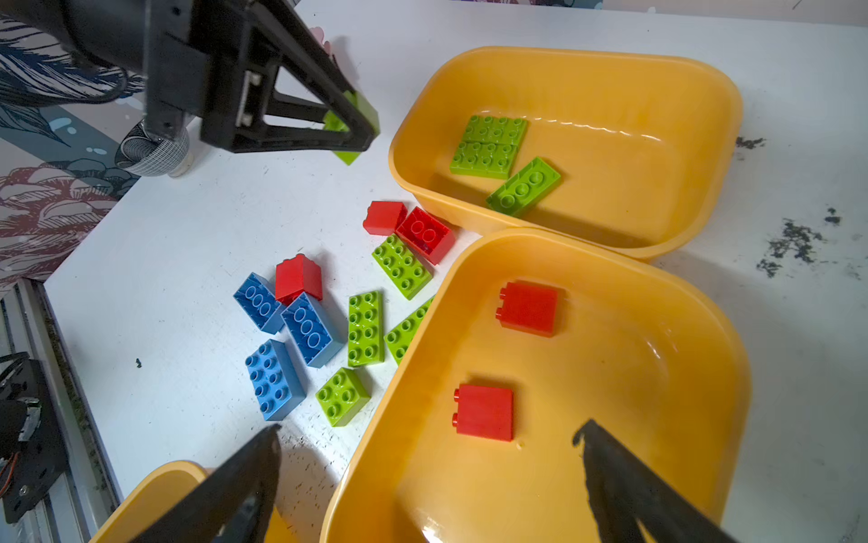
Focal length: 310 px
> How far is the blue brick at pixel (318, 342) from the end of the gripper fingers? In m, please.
0.221
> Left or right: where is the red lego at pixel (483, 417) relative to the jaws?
right
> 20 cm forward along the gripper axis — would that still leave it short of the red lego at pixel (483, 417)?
Nope.
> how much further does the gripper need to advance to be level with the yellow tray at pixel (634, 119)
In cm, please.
23.5
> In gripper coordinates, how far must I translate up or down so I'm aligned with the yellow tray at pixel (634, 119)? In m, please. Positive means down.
-0.074
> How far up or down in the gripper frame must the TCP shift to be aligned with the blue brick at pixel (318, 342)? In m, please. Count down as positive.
0.102
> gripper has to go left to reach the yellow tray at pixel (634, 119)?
Nope.
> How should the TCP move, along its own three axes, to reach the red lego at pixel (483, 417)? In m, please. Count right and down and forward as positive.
(0.038, 0.099, 0.086)
